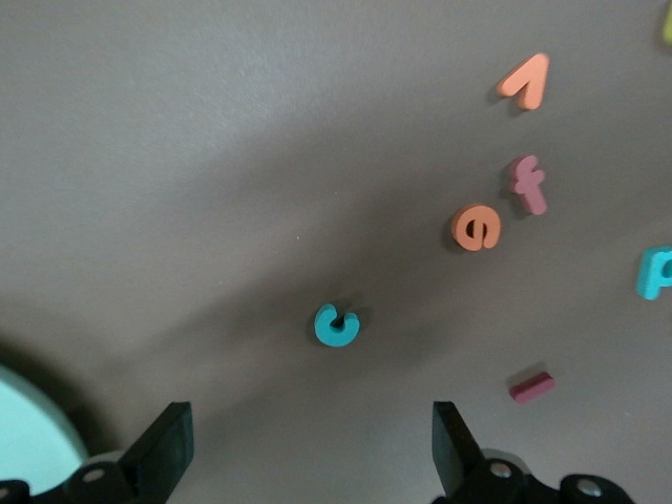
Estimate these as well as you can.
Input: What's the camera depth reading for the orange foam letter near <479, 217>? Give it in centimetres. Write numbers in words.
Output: twenty-two centimetres
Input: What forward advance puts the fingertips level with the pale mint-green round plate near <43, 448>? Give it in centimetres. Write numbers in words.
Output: six centimetres
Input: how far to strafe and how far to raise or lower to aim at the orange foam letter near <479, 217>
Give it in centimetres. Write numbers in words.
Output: right nine centimetres; up eight centimetres
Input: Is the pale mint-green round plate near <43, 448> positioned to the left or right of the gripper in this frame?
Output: left
